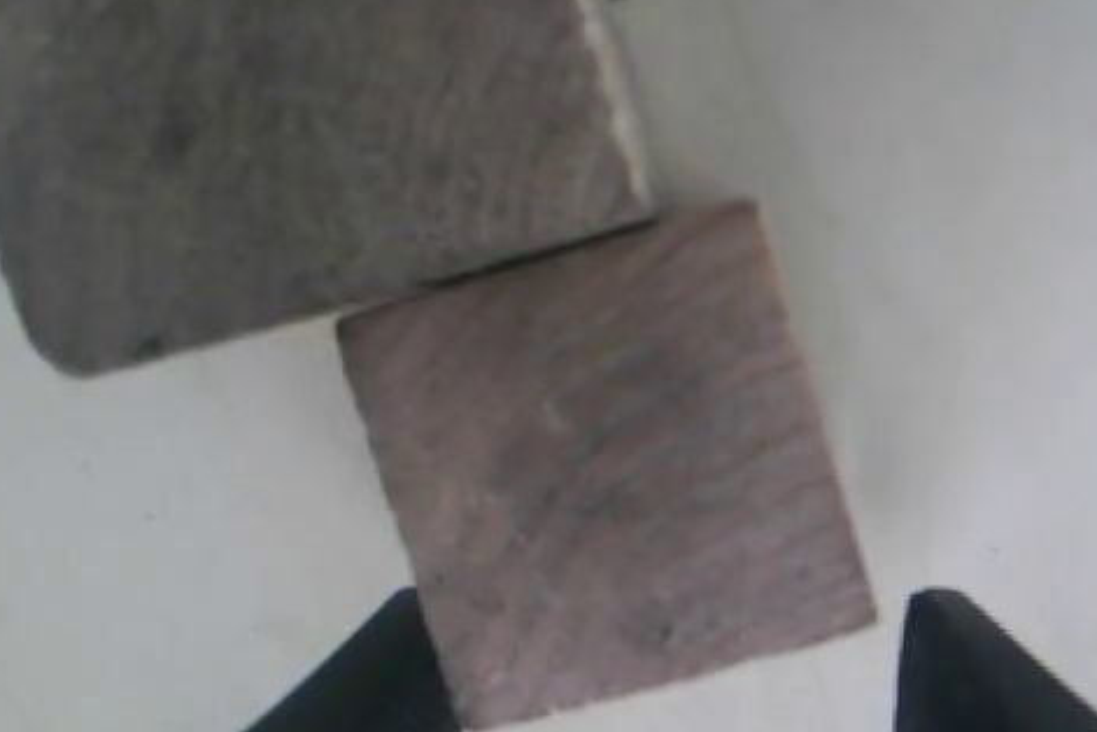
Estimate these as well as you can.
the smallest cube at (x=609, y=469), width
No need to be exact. 0.04 metres.
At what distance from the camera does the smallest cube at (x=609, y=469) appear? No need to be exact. 0.10 metres.
